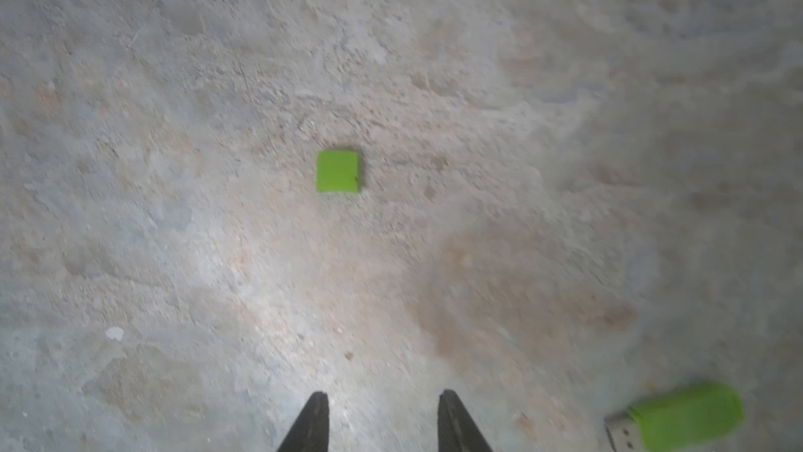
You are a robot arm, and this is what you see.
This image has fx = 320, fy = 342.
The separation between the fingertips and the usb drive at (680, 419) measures 0.14 m.
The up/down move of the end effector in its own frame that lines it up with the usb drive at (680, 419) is 0.05 m down.
